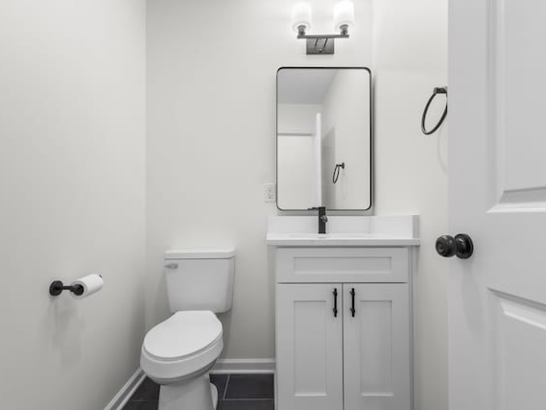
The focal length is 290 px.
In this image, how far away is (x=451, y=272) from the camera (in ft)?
2.28

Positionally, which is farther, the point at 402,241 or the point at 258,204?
the point at 258,204

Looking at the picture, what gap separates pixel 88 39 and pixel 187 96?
63 centimetres

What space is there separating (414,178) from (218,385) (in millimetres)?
1527

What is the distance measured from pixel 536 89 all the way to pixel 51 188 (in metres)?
1.37

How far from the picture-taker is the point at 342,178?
70.9 inches

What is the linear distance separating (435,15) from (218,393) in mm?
2031

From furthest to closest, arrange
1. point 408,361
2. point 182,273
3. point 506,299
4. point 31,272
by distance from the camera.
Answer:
point 182,273 > point 408,361 > point 31,272 > point 506,299

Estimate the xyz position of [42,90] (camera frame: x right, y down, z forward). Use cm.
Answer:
(-80, -40, 101)

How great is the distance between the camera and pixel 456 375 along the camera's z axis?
670 mm

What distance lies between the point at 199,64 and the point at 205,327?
154 cm

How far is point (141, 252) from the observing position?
5.84ft

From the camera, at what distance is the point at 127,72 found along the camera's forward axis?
5.28 ft

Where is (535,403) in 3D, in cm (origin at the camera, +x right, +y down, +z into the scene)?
(44, 33, 49)

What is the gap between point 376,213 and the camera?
5.87 feet

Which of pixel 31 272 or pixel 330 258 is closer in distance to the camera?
pixel 31 272

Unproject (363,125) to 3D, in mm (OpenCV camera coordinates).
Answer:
(556, -491, 1807)

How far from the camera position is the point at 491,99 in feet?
1.89

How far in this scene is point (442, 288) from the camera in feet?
3.61

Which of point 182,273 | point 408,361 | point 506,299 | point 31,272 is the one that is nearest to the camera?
point 506,299

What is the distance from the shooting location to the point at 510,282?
21.0 inches

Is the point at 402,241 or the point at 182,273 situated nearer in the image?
the point at 402,241

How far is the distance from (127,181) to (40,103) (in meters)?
0.64
